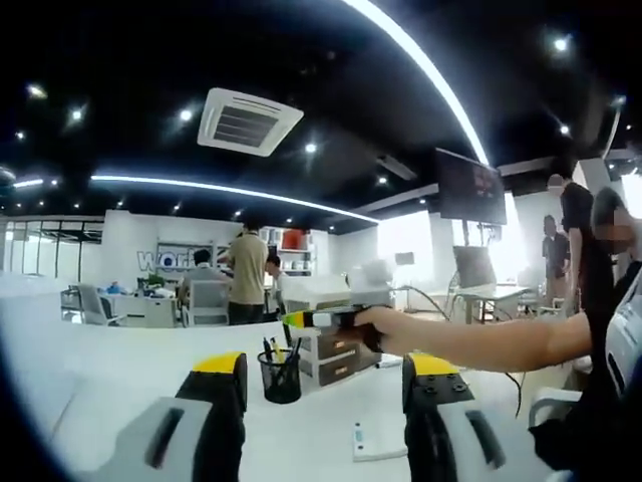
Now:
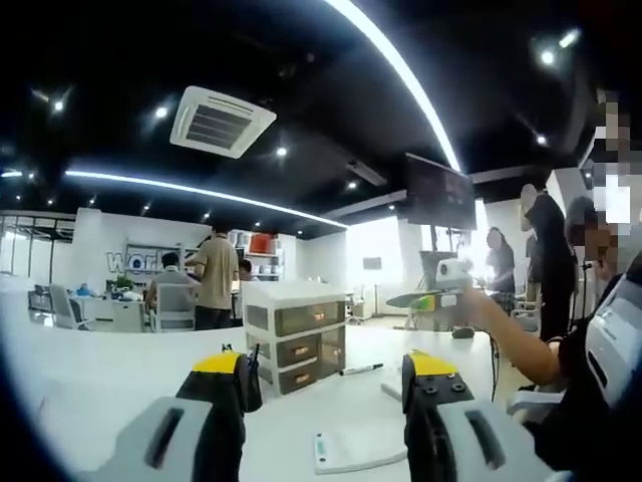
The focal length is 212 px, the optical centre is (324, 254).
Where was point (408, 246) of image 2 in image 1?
[440, 241]
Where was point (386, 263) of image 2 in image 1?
[419, 258]
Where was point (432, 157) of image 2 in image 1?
[460, 150]
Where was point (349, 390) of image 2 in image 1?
[386, 381]
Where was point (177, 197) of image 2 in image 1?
[207, 196]
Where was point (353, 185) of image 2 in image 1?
[383, 180]
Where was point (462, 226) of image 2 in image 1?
[493, 220]
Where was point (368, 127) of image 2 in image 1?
[395, 121]
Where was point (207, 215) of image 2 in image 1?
[238, 213]
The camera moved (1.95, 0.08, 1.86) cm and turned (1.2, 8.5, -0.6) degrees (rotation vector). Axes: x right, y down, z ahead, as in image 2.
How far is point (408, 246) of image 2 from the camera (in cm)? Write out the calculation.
Same point in image 1: (440, 241)
Lens distortion: too large to triangulate
Depth: about 497.2 cm
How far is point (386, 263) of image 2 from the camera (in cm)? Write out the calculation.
Same point in image 1: (419, 258)
Lens distortion: too large to triangulate
Depth: about 523.3 cm
